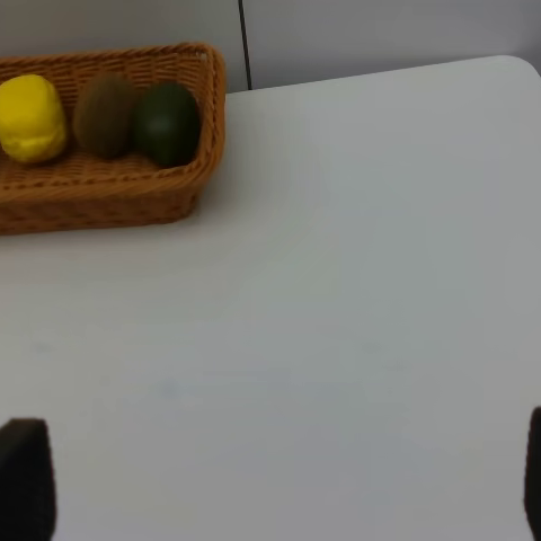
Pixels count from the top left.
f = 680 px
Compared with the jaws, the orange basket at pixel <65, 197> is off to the left.
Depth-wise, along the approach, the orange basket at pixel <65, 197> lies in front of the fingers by 0.38m.
